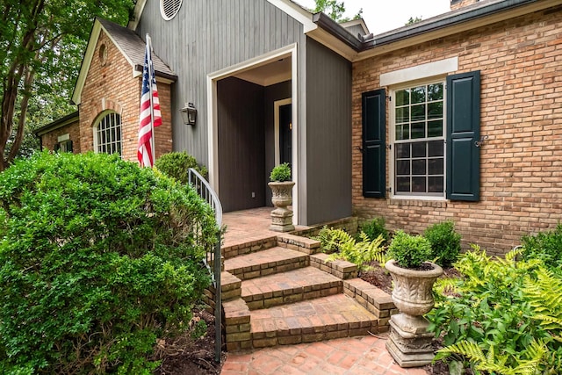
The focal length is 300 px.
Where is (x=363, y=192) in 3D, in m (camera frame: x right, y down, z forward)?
(1.61, 0.10, 5.79)

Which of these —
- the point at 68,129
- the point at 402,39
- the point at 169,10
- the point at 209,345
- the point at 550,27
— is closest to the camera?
the point at 209,345

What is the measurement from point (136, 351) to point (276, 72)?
622 centimetres

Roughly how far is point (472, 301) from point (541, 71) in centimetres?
375

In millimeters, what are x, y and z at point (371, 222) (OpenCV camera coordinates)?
(1683, 657, 5520)

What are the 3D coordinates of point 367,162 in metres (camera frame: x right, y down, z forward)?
(1.66, -0.47, 5.66)

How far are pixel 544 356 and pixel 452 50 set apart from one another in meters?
4.58

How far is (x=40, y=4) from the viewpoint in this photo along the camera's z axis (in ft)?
26.3

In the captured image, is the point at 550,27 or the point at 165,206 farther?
the point at 550,27

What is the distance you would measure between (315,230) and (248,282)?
1.81 m

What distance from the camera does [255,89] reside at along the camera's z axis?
719 centimetres

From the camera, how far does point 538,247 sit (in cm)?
363

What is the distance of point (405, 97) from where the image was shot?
5.39 meters

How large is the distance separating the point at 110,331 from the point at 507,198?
5.22 meters

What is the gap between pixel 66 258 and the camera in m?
1.65

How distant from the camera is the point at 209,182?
20.7 ft

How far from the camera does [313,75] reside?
4828mm

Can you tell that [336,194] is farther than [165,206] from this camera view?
Yes

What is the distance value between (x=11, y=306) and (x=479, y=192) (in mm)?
5483

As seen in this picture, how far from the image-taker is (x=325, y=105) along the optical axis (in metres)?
5.09

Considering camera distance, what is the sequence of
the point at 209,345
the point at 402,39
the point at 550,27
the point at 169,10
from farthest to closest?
the point at 169,10
the point at 402,39
the point at 550,27
the point at 209,345

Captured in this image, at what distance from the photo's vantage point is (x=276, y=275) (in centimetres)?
362
